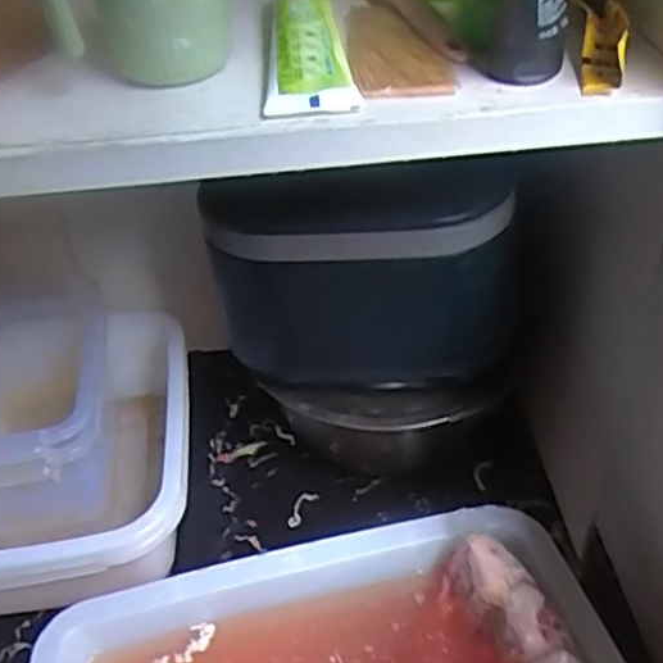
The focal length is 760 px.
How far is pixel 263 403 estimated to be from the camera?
83.2 centimetres

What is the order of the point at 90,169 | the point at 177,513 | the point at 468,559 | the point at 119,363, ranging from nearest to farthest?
1. the point at 90,169
2. the point at 468,559
3. the point at 177,513
4. the point at 119,363

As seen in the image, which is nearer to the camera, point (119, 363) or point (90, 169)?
point (90, 169)

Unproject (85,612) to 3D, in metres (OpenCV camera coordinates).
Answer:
(-0.171, 0.196, 0.536)

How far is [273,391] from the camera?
2.213 ft

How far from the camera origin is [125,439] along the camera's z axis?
786 millimetres

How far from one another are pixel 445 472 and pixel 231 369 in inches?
10.80

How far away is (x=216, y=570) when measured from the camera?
0.552 m

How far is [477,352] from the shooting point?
2.104ft

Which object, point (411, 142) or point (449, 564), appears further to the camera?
point (449, 564)

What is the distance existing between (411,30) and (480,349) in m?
0.266

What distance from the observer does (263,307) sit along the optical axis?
1.998 ft

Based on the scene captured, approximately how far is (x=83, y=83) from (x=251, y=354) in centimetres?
30.9

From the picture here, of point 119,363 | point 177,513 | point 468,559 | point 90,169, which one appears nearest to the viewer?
point 90,169

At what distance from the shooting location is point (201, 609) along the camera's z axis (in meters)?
0.547

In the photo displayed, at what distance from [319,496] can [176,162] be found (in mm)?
443

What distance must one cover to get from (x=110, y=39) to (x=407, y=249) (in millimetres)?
261

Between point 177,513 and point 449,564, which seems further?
point 177,513

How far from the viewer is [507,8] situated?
38.3cm

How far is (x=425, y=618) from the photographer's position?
0.544m

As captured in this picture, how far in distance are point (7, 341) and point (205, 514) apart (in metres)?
0.248

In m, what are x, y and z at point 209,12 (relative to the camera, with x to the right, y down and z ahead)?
(-0.063, -0.165, 0.391)

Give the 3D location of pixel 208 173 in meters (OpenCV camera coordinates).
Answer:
(-0.064, -0.082, 0.394)
